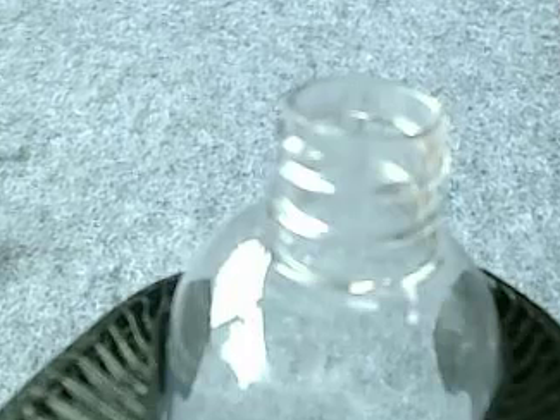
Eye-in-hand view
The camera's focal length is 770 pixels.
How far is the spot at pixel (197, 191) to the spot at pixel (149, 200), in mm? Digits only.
17
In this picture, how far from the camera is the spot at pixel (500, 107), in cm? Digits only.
28.5
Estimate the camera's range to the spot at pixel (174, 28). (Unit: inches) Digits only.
13.6
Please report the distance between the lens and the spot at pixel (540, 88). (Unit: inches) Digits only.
11.4
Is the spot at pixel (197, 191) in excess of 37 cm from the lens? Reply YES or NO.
NO.
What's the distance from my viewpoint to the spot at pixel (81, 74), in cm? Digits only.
33.0
